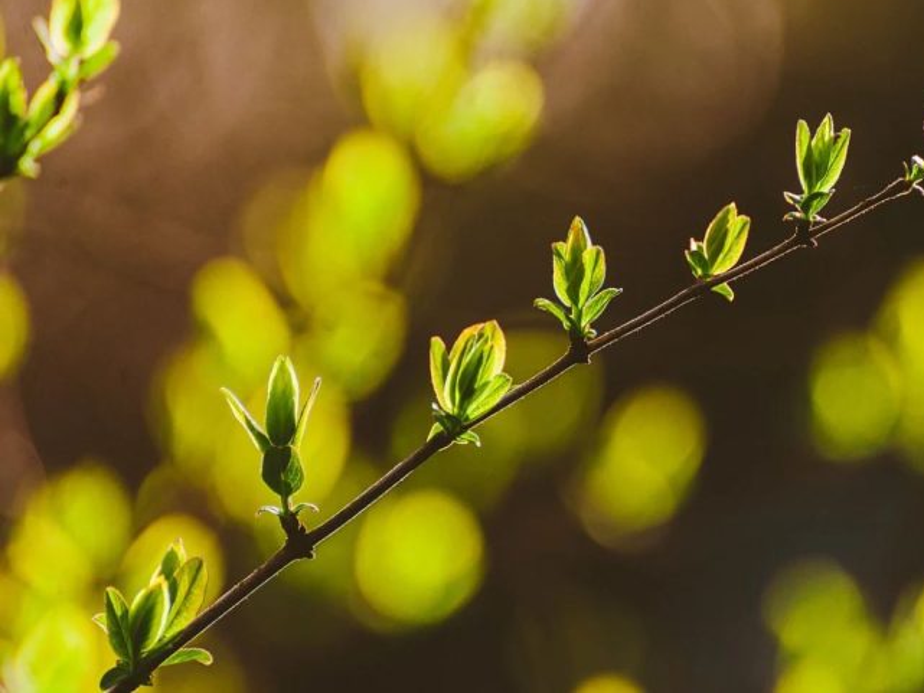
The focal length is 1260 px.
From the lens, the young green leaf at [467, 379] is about 143 millimeters away.
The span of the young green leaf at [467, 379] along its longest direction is 14 millimeters.
